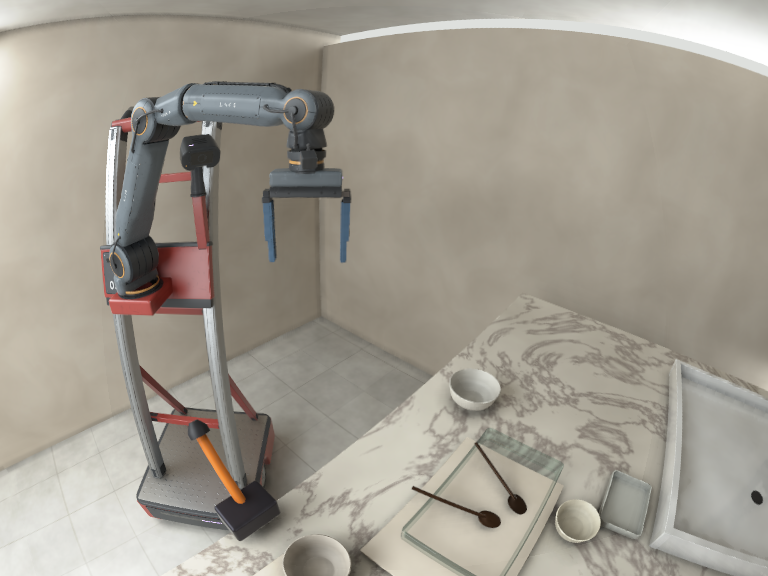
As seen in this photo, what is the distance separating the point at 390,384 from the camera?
215.1cm

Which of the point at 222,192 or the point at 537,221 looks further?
the point at 222,192

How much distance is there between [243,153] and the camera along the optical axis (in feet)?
6.046

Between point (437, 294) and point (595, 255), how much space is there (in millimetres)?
908

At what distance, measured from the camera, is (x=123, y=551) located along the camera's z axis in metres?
0.946

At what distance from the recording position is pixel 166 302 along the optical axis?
1.009 metres

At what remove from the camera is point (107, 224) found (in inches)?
37.70

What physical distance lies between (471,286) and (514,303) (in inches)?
23.84

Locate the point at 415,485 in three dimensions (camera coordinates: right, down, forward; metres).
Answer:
(0.058, 0.361, 0.588)

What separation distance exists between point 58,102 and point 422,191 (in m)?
1.886

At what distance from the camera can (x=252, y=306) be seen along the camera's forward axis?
2.261m

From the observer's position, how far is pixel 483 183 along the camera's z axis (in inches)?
63.92

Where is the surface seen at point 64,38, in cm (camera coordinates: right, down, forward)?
(-139.3, -108.8, 84.0)

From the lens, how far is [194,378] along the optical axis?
203.1 cm

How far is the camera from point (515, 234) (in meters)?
1.602

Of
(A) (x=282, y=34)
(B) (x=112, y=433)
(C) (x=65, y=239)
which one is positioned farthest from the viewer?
(A) (x=282, y=34)

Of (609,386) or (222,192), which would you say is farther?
(222,192)

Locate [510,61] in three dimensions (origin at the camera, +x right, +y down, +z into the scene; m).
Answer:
(0.564, -1.011, 1.316)

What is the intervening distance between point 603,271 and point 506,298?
51.8 centimetres

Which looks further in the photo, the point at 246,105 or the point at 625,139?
the point at 625,139

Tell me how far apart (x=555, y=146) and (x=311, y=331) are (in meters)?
2.034

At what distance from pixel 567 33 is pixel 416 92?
830mm

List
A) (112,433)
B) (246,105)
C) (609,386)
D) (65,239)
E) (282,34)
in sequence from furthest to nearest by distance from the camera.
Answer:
(282,34), (112,433), (65,239), (609,386), (246,105)
